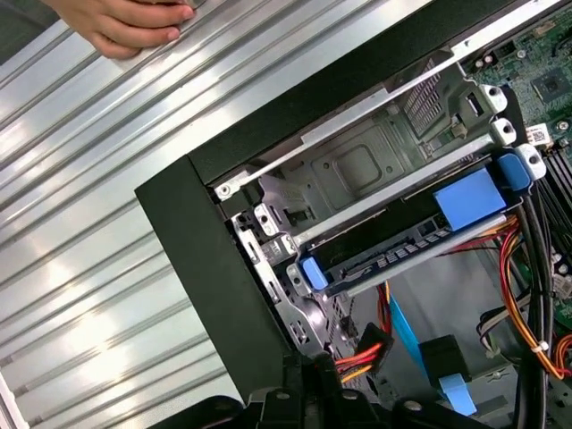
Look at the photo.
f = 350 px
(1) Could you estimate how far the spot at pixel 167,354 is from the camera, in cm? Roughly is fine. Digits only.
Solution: 37
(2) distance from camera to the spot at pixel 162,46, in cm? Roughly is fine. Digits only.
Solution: 36
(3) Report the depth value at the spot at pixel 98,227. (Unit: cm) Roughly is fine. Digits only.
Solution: 38
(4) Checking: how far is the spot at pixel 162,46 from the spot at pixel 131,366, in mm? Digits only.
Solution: 341
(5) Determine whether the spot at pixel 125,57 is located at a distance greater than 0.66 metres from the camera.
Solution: No.
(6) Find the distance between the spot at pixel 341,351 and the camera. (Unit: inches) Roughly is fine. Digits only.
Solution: 10
